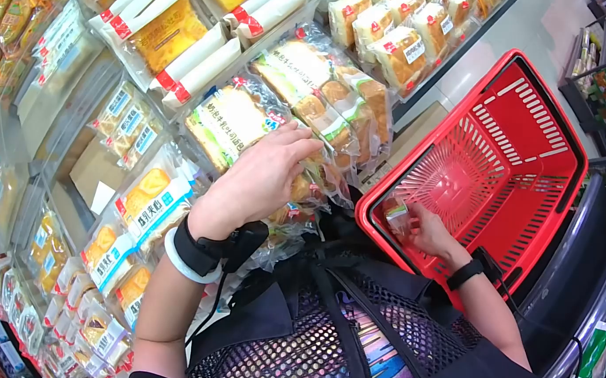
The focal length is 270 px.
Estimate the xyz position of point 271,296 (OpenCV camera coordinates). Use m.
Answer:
(-0.030, 0.100, 0.237)

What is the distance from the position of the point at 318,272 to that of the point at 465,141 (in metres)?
0.530

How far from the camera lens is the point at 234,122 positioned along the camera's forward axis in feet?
1.160

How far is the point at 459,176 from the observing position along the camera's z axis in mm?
590

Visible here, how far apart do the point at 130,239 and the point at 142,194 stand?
73 millimetres

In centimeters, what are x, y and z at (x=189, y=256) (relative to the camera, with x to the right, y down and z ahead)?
(-10.3, 6.2, 22.6)

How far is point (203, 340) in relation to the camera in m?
0.250

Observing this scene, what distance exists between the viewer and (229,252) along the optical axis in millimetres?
277

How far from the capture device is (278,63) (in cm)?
37.4

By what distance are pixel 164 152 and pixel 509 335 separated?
554mm

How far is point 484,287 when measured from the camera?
327mm

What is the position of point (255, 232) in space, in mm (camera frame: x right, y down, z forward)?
(-49, 45, 274)

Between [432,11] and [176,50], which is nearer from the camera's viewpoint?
[176,50]

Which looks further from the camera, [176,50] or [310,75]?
[310,75]

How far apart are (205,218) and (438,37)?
471 mm

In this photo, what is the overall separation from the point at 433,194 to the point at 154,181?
57.8 centimetres

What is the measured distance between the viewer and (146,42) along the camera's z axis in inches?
10.44

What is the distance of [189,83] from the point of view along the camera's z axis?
0.318 metres

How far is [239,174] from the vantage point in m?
0.247

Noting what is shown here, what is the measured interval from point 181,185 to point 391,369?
0.315 m
